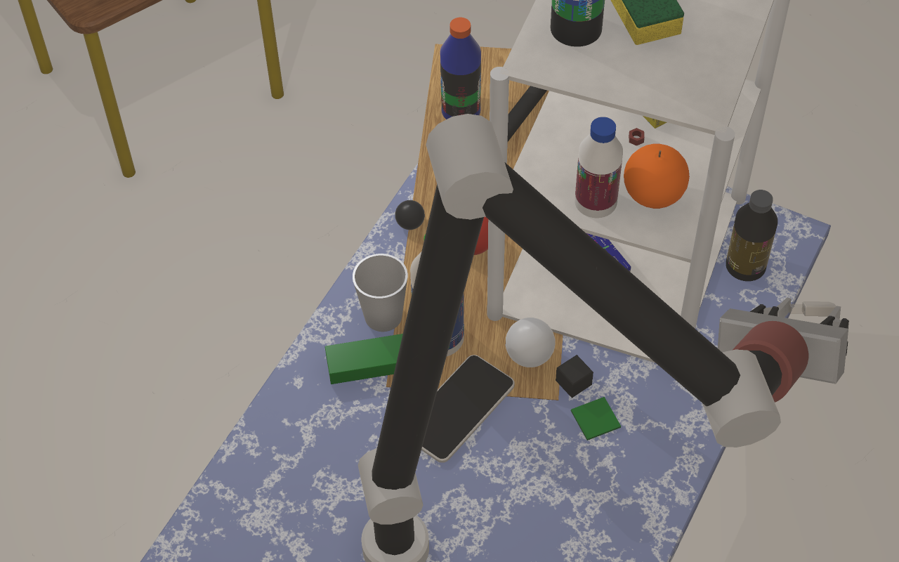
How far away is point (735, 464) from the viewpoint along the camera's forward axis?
9.670 ft

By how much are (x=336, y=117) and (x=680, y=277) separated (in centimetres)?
144.4

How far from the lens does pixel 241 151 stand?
11.205ft

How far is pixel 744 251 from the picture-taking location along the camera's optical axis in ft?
7.044

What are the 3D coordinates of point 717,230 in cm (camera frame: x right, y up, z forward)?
(38.3, 7.3, 224.1)

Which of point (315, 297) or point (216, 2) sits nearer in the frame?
point (315, 297)

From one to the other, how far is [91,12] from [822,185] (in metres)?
1.549

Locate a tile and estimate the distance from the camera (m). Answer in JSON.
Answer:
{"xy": [595, 418], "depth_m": 2.065}

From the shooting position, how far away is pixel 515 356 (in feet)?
6.828

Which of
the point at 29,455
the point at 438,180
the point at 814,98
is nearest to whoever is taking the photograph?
the point at 438,180

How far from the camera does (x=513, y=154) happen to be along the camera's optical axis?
92.00 inches

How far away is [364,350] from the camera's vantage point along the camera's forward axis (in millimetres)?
2104

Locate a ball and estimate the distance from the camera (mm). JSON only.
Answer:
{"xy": [530, 342], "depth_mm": 2067}

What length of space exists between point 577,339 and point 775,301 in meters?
0.285

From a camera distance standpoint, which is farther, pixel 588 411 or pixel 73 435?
pixel 73 435

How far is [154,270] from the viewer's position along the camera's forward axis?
3.229m

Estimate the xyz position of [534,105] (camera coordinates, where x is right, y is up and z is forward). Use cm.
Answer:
(12.9, 26.6, 237.7)

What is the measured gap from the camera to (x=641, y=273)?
219.8 cm

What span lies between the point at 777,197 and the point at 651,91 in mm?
1630
